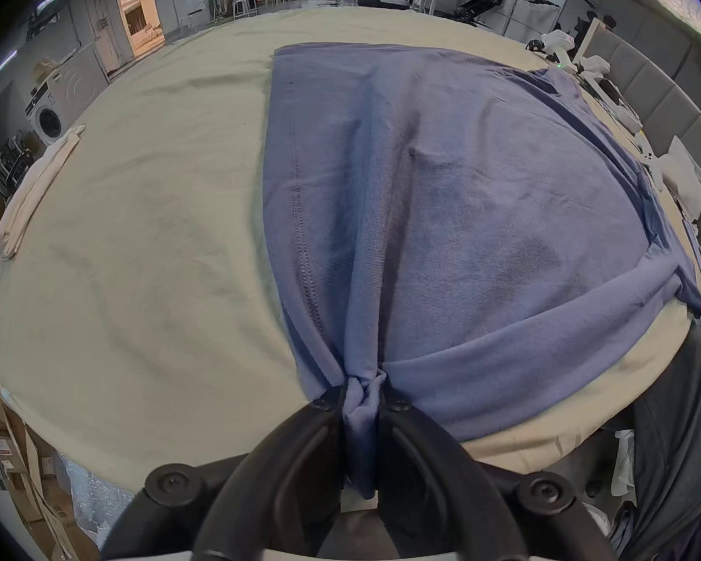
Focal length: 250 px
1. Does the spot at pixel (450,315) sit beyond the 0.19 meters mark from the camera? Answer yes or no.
no
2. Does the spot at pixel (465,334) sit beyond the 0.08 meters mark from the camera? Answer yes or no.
yes
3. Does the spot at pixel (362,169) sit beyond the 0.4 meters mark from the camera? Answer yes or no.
no
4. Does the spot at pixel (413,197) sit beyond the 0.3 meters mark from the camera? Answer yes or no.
no
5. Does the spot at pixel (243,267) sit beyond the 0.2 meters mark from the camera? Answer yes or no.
no
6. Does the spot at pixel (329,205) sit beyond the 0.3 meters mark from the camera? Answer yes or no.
no
